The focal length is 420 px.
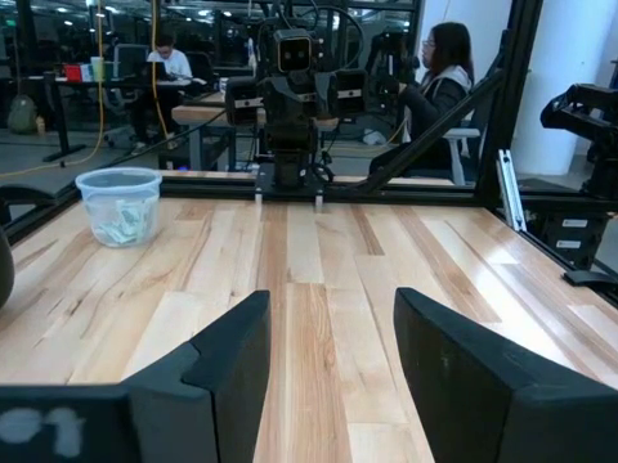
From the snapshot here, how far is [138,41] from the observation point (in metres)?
3.872

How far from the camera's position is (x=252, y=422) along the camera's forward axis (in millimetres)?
81

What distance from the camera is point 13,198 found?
1.989 feet

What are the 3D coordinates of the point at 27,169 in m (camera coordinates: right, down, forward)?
(-2.286, -0.508, 3.309)

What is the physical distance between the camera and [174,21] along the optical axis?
12.439 feet

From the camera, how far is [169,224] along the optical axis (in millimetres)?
629

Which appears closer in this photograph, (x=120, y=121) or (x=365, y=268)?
(x=365, y=268)

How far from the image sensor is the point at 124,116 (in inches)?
153.22

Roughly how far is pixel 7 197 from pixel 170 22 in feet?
12.431

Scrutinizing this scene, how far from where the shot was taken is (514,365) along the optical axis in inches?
2.56

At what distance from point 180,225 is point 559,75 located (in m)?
4.018

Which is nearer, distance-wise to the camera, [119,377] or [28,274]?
[119,377]

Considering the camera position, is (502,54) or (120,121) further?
(120,121)

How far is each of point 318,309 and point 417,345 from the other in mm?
351

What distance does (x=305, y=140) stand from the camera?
718mm

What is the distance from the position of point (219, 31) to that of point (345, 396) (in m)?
4.127

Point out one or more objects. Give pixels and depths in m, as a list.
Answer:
- tiny flat paper sachets [122, 221]: 0.527 m

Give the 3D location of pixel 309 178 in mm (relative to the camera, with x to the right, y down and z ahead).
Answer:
(1, -100, 785)
